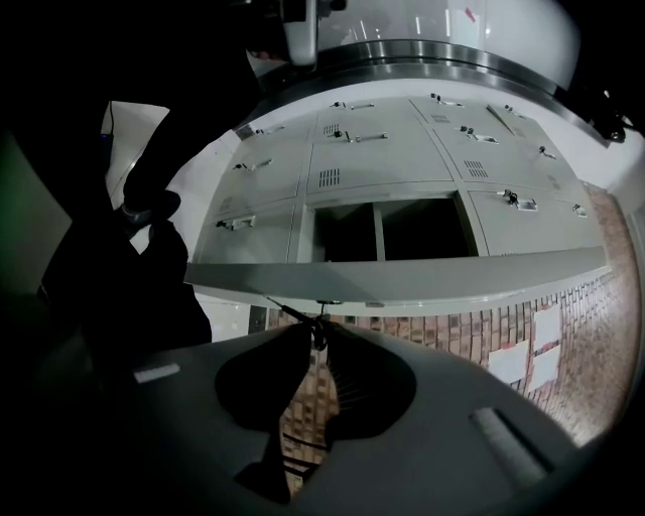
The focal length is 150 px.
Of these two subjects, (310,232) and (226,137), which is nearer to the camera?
(310,232)

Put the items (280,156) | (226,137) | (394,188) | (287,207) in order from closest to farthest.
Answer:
(394,188), (287,207), (280,156), (226,137)

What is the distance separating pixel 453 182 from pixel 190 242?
2.986 feet

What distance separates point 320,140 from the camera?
0.49 metres

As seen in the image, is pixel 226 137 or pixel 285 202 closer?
pixel 285 202

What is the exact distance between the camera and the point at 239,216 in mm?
483

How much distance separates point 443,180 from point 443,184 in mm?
17

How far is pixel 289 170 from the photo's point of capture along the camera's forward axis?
483 millimetres

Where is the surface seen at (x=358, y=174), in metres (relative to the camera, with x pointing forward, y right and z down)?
(0.400, 0.103, -0.231)

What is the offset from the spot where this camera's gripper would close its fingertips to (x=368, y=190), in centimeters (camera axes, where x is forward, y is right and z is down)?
(27.1, 12.9, -22.5)

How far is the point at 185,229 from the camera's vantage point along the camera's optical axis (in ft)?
1.56

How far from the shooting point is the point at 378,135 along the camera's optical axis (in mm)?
429

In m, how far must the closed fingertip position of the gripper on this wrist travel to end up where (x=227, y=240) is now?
0.50

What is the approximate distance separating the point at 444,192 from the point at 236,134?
105.7 centimetres

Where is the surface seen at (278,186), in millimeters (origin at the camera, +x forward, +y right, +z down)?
(472, -146, -229)

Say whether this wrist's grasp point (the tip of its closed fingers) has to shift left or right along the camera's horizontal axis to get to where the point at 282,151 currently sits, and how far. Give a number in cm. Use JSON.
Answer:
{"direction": "left", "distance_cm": 15.3}

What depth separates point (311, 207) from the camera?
16.89 inches

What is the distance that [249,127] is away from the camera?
0.65 m

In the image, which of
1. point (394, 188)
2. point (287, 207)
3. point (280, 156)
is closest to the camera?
point (394, 188)

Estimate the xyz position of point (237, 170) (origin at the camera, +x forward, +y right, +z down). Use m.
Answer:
(0.593, -0.391, -0.390)

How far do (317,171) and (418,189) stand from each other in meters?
0.30

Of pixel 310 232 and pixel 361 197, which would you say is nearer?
pixel 361 197

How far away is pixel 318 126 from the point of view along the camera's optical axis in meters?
0.53

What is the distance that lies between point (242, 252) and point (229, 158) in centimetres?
61.9

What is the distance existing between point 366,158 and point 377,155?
0.120 feet

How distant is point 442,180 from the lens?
325mm
